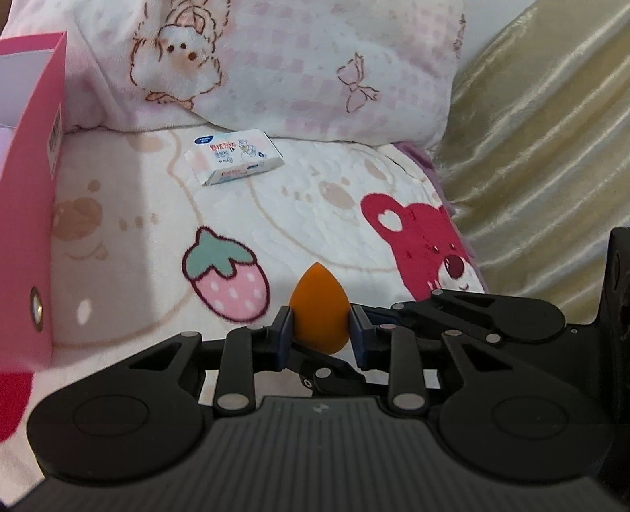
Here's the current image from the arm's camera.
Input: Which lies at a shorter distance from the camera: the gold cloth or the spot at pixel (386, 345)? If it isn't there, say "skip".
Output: The spot at pixel (386, 345) is in front.
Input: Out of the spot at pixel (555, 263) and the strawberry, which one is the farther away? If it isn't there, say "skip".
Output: The spot at pixel (555, 263), by depth.
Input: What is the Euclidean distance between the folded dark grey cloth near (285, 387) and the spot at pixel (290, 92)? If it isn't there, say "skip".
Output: skip
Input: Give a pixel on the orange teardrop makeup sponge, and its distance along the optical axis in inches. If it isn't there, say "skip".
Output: (320, 310), 6.3 in
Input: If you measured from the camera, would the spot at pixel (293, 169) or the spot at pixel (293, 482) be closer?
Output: The spot at pixel (293, 482) is in front.
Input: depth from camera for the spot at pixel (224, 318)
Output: 8.3 in from the camera.
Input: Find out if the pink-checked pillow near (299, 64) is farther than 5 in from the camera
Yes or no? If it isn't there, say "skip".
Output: yes
